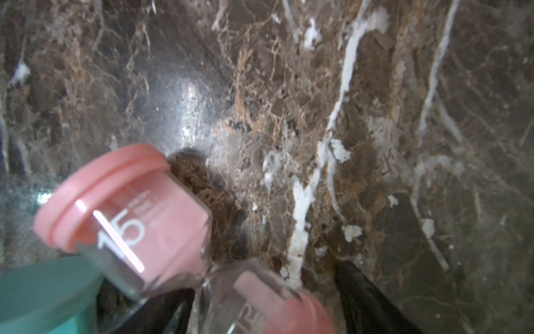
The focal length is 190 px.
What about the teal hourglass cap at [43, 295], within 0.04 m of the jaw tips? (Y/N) N.
